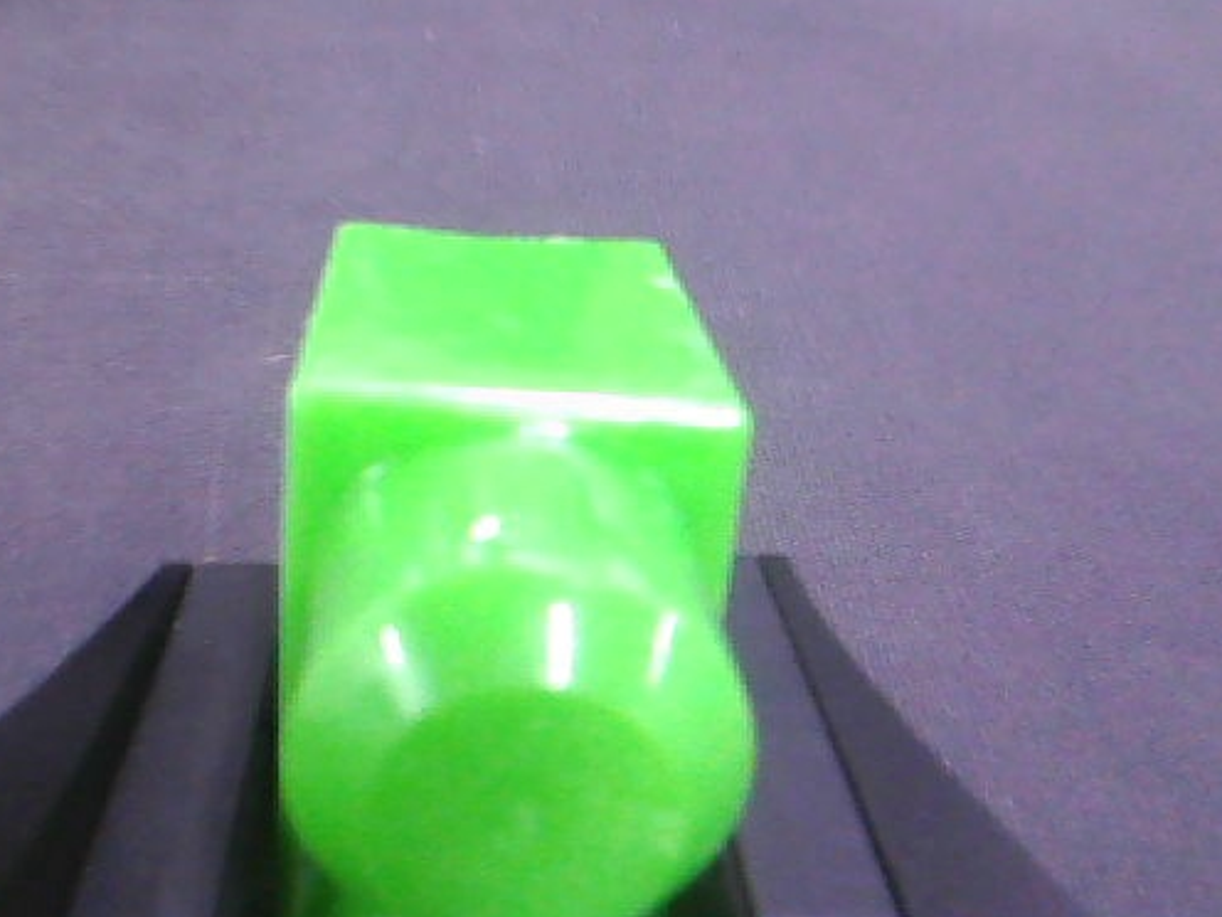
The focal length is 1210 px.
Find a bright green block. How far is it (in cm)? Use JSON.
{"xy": [516, 760], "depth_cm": 7.5}
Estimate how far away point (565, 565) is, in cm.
7.6
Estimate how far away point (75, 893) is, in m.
0.075
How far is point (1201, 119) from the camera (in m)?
0.483
